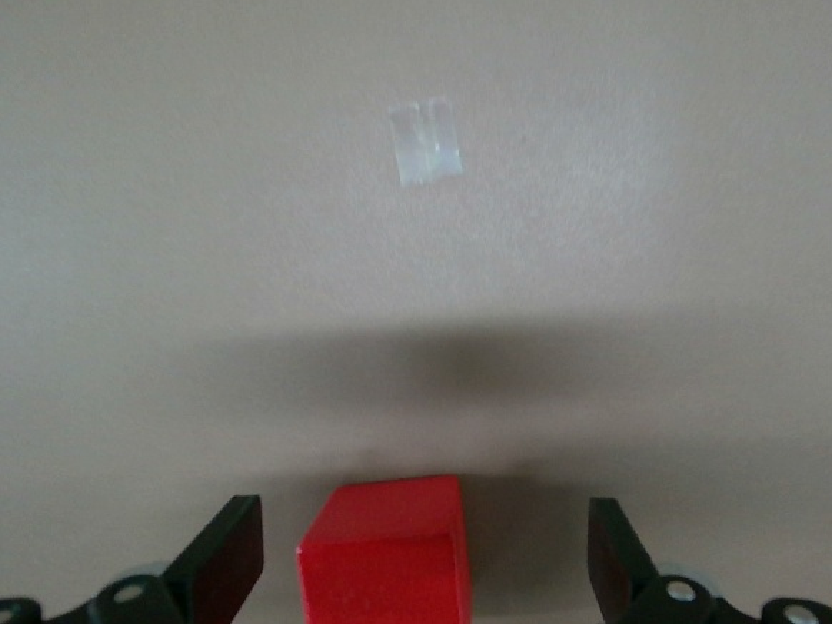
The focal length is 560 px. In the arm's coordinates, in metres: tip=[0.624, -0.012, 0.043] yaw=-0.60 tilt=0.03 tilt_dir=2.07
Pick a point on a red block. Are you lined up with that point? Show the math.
Red block: at (382, 553)
Going straight down, the gripper lands at: (438, 454)
Error right in the image ≈ -0.015 m
Error up in the image ≈ -0.016 m
Image right, in the arm's axes = (cos(yaw), sin(yaw)) = (cos(-0.60), sin(-0.60)) = (0.825, -0.565)
Image up, in the arm's axes = (-sin(yaw), cos(yaw)) = (0.565, 0.825)
Move = error right × image right + error up × image up = -0.015 × (0.825, -0.565) + (-0.016) × (0.565, 0.825) = (-0.021, -0.005) m
Target = tip + move = (0.624, -0.012) + (-0.021, -0.005) = (0.603, -0.017) m
Length of the move = √((-0.021)² + (-0.005)²) = 0.022 m
Lined up (within 0.02 m)? 0.022 ≥ 0.02, so no
